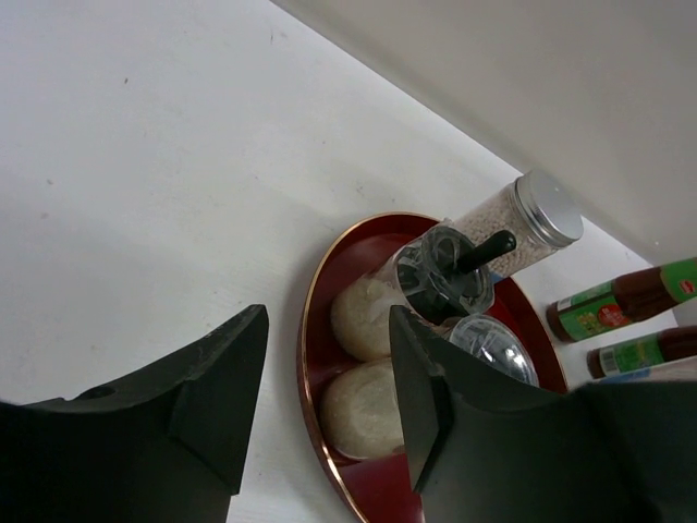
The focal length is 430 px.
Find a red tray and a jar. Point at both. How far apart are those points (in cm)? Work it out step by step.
Red tray: pixel (374, 489), depth ≈ 29.1 cm
Jar: pixel (534, 206), depth ≈ 27.4 cm
Gap in the image plane ≈ 21.8 cm
Depth gap = 29.1 - 27.4 = 1.7 cm
Total distance = √(gap in the image plane² + depth gap²) = √(21.8² + 1.7²) = 21.9 cm
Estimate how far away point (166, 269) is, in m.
0.28
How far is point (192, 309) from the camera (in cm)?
27.9
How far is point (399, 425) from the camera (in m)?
0.26
